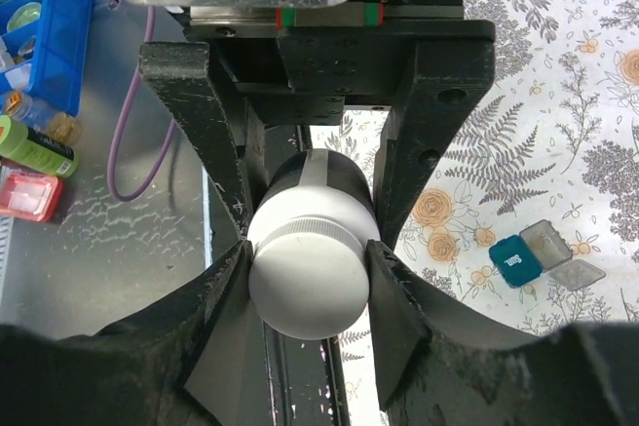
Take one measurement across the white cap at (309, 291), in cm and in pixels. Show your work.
True size ≈ 4.0 cm
Edge pixels: (309, 217), (309, 339)
Size in pixels = 339 - 217 = 122 px
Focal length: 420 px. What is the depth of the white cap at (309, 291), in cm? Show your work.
Distance = focal length · true size / size in pixels = 420 · 4.0 / 122 = 13.8 cm
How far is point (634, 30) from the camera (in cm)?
40.6
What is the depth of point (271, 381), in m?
0.415
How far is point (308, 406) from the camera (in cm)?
39.6
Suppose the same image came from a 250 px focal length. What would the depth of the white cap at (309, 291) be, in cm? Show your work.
Distance = focal length · true size / size in pixels = 250 · 4.0 / 122 = 8.2 cm
